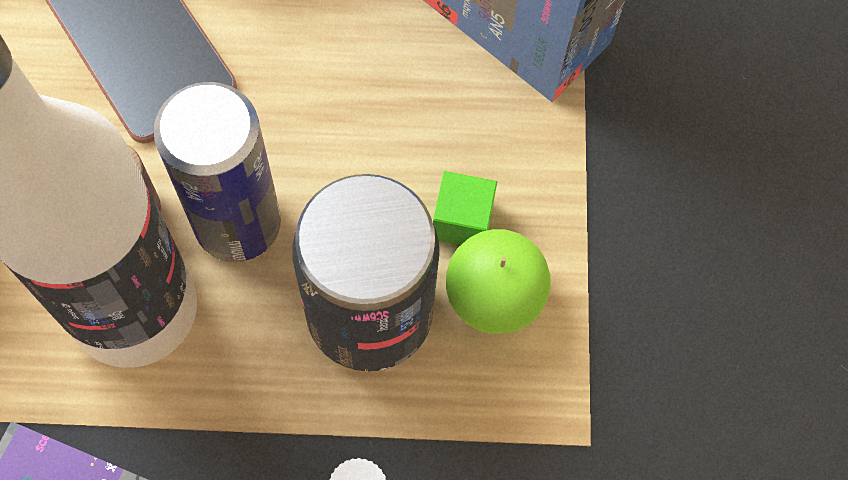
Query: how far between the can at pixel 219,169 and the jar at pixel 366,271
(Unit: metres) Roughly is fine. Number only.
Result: 0.09
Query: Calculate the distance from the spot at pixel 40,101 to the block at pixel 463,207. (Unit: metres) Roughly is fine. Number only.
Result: 0.29
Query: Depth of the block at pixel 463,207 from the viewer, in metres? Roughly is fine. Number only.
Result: 0.68
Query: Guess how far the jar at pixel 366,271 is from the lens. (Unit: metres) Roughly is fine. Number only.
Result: 0.57
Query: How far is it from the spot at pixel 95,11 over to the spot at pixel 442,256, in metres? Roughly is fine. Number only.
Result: 0.28
